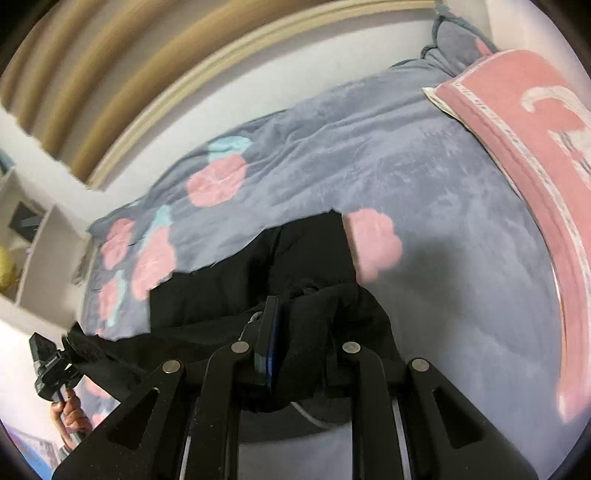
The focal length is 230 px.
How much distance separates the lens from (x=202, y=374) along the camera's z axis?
2.65 inches

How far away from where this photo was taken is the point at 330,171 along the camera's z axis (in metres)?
0.433

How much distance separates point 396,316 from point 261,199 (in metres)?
0.357

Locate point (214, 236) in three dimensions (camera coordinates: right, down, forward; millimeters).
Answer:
(-185, -22, 506)

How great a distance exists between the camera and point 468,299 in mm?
241

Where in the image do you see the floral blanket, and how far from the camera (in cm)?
(425, 192), 33.0 cm

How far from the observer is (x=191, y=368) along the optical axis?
0.228 feet

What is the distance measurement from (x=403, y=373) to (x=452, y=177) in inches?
14.91

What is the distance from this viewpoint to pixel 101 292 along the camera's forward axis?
712 mm

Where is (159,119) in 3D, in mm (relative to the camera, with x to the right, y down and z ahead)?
(-434, -405, 554)

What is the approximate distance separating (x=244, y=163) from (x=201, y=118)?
24.4 centimetres

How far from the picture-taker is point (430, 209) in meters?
0.316

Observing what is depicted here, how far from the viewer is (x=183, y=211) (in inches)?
23.77

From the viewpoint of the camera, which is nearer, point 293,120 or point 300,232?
point 300,232

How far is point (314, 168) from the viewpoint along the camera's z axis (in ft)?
1.478

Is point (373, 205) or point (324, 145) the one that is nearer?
point (373, 205)

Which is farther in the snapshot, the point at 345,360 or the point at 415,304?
the point at 415,304

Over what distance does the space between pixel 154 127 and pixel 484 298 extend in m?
0.928
